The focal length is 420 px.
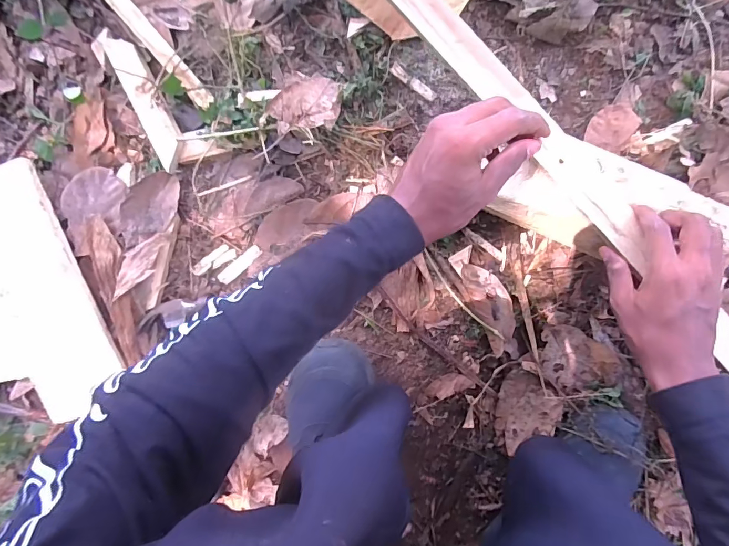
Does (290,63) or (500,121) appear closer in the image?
(500,121)

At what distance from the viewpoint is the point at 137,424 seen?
0.26 m

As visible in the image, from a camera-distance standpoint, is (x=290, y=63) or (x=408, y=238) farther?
(x=290, y=63)

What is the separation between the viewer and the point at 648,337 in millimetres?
320

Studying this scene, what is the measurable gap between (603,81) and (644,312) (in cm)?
26.3

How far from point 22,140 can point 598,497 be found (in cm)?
70.8

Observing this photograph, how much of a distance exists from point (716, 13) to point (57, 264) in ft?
2.51

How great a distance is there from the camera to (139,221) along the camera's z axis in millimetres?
521

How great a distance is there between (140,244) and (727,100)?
0.66 metres

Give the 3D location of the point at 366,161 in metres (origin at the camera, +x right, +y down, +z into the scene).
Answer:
(0.005, -0.128, 0.483)

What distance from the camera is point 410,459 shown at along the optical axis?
52.1cm

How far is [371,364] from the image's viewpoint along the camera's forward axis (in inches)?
20.29

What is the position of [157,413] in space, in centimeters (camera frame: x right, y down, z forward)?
(-12.0, 8.3, 26.3)

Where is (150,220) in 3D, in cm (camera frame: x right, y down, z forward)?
(-24.8, -6.2, 52.4)

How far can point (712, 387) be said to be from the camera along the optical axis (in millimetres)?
303

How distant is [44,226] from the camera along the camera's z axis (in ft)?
1.73

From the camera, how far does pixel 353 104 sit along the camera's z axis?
18.31 inches

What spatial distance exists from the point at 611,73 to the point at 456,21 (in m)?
0.18

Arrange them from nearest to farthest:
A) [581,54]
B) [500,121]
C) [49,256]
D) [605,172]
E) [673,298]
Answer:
[500,121] → [673,298] → [605,172] → [581,54] → [49,256]

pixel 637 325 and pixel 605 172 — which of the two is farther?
pixel 605 172

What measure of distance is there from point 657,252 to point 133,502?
39.5 centimetres

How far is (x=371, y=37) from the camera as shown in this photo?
1.481 ft

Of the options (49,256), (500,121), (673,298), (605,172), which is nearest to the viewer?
(500,121)
